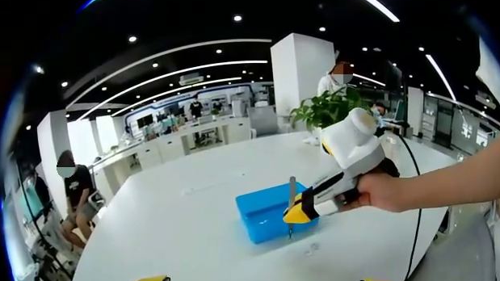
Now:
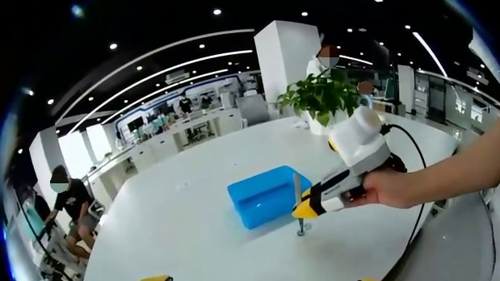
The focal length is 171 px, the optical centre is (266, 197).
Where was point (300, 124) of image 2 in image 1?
[310, 140]
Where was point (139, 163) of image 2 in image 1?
[144, 161]
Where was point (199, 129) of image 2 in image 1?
[207, 134]
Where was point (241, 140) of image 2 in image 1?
[250, 150]
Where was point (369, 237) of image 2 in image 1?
[375, 261]
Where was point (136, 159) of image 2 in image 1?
[142, 156]
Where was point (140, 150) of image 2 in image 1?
[146, 148]
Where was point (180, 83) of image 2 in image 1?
[193, 86]
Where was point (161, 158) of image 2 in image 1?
[166, 159]
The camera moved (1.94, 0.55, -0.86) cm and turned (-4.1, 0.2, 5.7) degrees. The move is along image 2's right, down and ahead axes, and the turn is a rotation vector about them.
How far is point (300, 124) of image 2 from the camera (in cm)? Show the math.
In image 1: (310, 140)
Lens distortion: too large to triangulate
Depth ≈ 91.5 cm
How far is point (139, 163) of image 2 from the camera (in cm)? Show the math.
In image 1: (144, 161)
Lens distortion: too large to triangulate
Depth ≈ 203.5 cm
